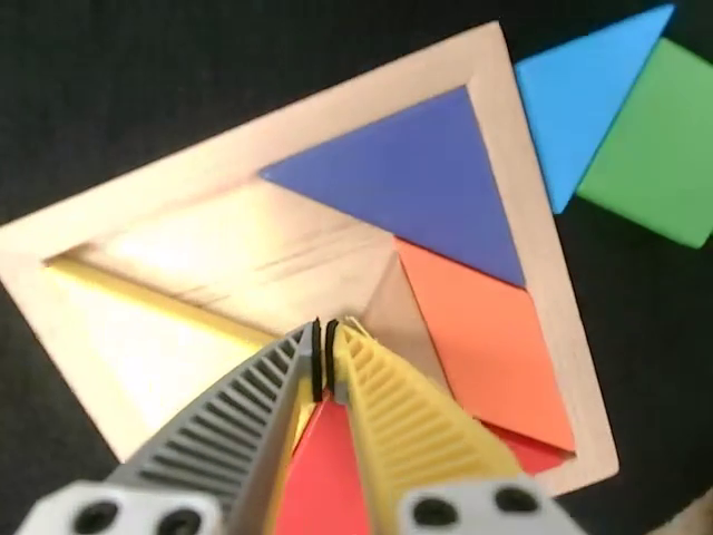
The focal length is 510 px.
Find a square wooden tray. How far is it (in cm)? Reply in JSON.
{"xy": [334, 106], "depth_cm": 10.8}
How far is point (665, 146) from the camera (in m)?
0.112
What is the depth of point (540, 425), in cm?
13.5
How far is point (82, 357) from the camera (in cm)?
12.4
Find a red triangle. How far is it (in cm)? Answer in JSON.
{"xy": [323, 480], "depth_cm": 13.7}
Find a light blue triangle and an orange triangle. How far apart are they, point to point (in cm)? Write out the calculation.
Light blue triangle: pixel (579, 100), depth ≈ 10.8 cm
Orange triangle: pixel (480, 333), depth ≈ 12.6 cm
Offset across the image ≈ 5.5 cm
Depth offset = 12.6 − 10.8 = 1.8 cm
Straight-line distance = √(offset across the image² + depth offset²) = √(5.5² + 1.8²) = 5.8 cm
